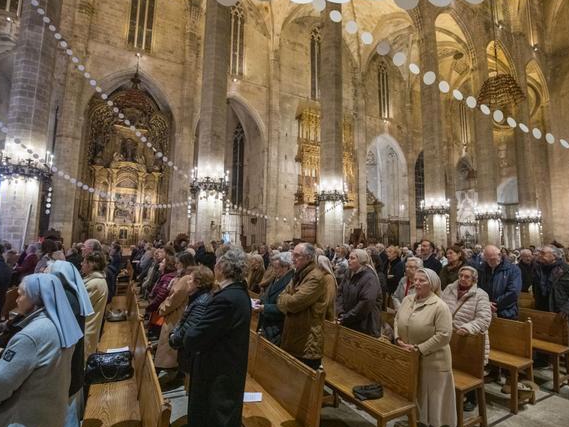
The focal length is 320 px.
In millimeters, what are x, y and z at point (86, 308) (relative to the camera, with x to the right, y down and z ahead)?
(-1241, 594, 1944)

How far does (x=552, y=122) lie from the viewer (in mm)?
19622

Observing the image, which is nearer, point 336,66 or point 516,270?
point 516,270

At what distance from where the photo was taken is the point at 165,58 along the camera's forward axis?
51.4ft

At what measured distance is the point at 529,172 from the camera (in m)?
17.9

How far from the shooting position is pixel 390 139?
21927 mm

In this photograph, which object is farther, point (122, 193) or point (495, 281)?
point (122, 193)

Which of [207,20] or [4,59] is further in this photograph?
[4,59]

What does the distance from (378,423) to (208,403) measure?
1.22 m

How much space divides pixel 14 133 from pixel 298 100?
45.4 feet

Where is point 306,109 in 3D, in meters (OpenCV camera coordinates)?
(1.22, -5.89, 17.98)

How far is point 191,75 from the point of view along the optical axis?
1546cm

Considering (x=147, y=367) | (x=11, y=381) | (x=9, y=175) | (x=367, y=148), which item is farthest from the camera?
(x=367, y=148)

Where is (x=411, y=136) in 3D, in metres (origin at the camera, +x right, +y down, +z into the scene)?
(8.86, -5.40, 22.51)

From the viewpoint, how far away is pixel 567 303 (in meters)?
4.17

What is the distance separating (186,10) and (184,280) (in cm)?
1752

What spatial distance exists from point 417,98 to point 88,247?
24.6m

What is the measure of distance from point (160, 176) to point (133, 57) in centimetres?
591

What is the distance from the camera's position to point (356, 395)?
2.59m

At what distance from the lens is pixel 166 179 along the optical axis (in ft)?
56.1

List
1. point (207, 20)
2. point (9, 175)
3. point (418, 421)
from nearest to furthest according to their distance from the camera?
point (418, 421)
point (9, 175)
point (207, 20)

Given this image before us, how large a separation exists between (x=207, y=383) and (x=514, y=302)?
13.4ft

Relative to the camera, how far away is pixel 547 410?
11.4 feet
